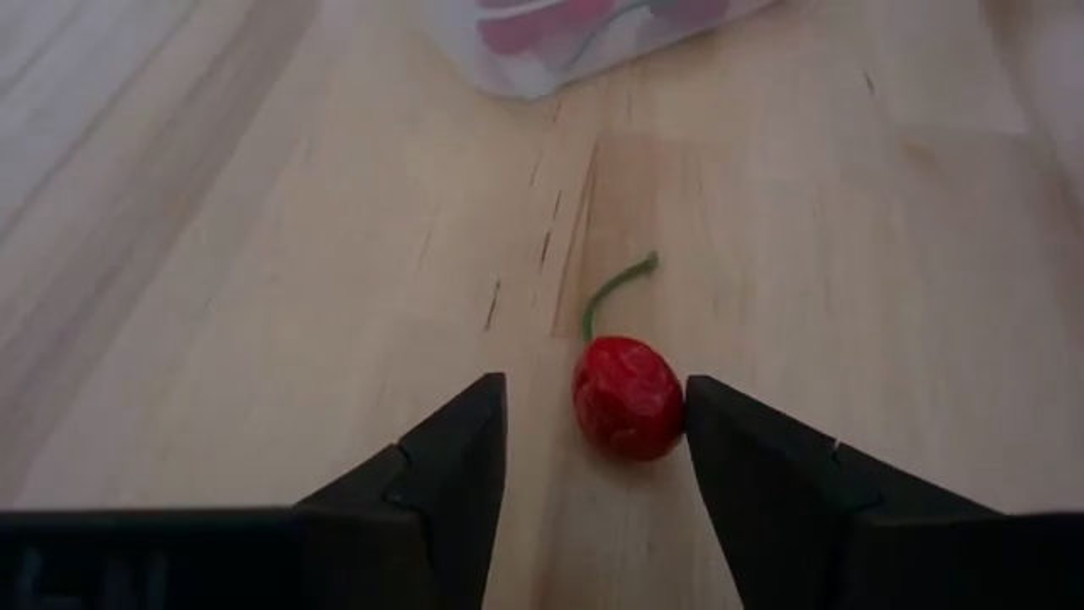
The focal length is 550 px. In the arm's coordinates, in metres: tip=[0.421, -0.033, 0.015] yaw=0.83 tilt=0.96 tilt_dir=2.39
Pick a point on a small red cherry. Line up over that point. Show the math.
Small red cherry: at (627, 395)
Spot straight below the gripper: (596, 405)
Error right in the picture ~ 0.006 m
Error up in the picture ~ 0.000 m
Picture right, in the arm's axes = (cos(yaw), sin(yaw)) = (cos(0.83), sin(0.83)) = (0.675, 0.738)
Picture up, in the arm's axes = (-sin(yaw), cos(yaw)) = (-0.738, 0.675)
Move = error right * picture right + error up * picture up = 0.006 * (0.675, 0.738) + 0.000 * (-0.738, 0.675) = (0.004, 0.004) m
Target = tip + move = (0.421, -0.033) + (0.004, 0.004) = (0.425, -0.029) m
Length of the move = sqrt(0.004**2 + 0.004**2) = 0.006 m
Lined up to begin with (within 0.02 m)? 0.006 < 0.02, so yes
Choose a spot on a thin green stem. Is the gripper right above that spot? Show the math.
Thin green stem: at (602, 290)
Spot straight below the gripper: (596, 405)
Error right in the picture ~ 0.005 m
Error up in the picture ~ 0.039 m
Picture right, in the arm's axes = (cos(yaw), sin(yaw)) = (cos(0.83), sin(0.83)) = (0.675, 0.738)
Picture up, in the arm's axes = (-sin(yaw), cos(yaw)) = (-0.738, 0.675)
Move = error right * picture right + error up * picture up = 0.005 * (0.675, 0.738) + 0.039 * (-0.738, 0.675) = (-0.025, 0.030) m
Target = tip + move = (0.421, -0.033) + (-0.025, 0.030) = (0.396, -0.003) m
Length of the move = sqrt((-0.025)**2 + 0.030**2) = 0.039 m
Lined up (within 0.02 m)? 0.039 >= 0.02, so no
